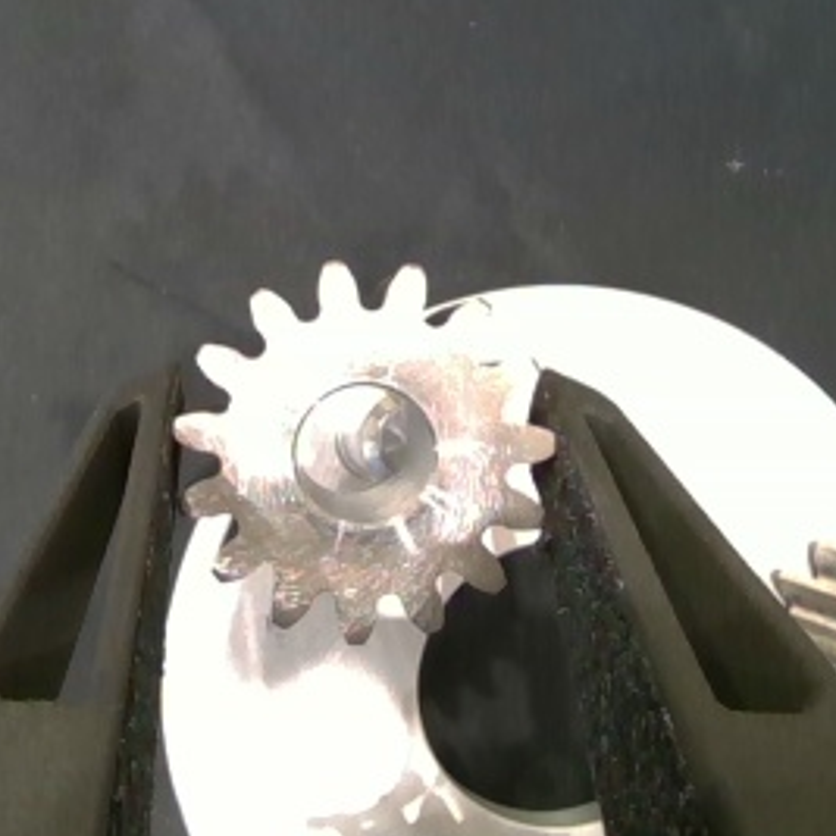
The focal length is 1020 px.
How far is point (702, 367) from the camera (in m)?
0.18
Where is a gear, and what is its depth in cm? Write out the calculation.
Pixel: (364, 436)
Edge pixels: (205, 516), (520, 393)
Size in pixels = √((520 − 205)² + (516 − 393)²) = 338 px
Real size ≈ 3.7 cm
Depth = focal length × real size / size in pixels = 1020 × 3.7 / 338 = 11.2 cm
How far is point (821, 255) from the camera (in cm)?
18.8
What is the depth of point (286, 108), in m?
0.18
